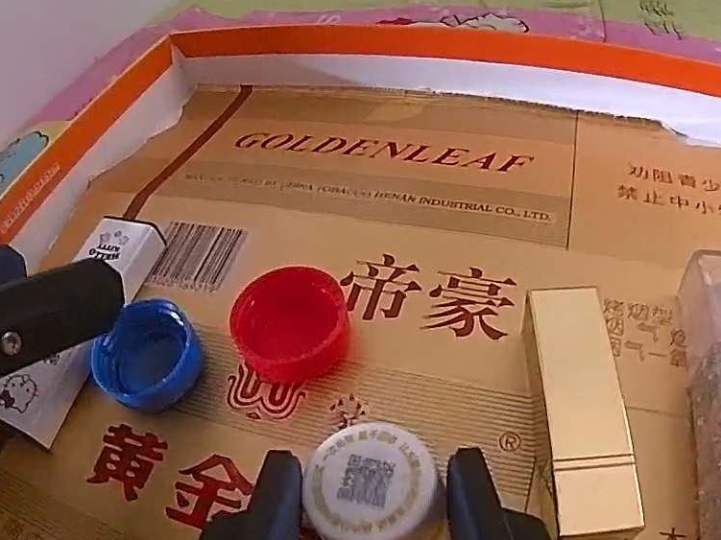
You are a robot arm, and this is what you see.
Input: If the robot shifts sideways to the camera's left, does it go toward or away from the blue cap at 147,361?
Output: toward
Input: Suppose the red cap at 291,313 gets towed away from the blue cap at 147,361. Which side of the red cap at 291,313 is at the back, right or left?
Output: left
